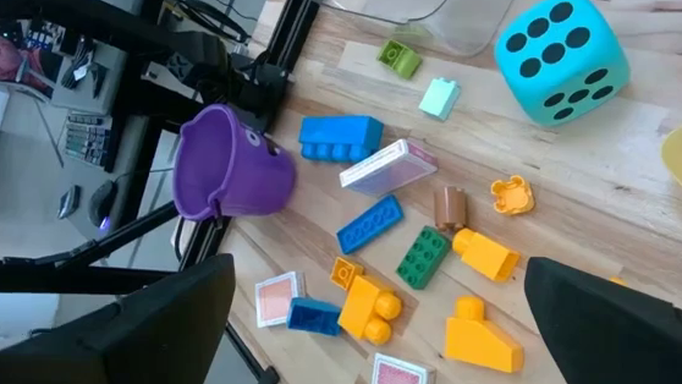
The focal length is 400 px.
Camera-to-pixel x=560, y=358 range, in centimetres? 9.1
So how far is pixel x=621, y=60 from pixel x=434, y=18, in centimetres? 16.6
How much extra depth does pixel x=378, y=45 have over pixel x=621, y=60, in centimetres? 25.8
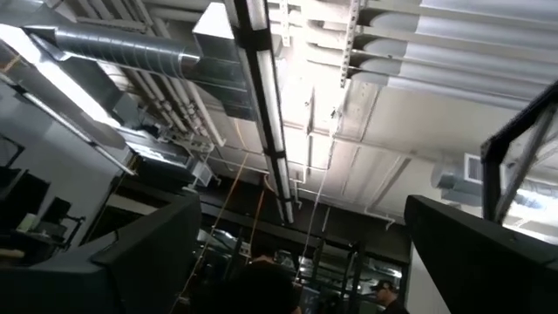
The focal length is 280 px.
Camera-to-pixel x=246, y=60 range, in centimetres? 158.1
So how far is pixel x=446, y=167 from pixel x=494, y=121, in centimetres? 63.0
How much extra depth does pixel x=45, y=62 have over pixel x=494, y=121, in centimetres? 51.6
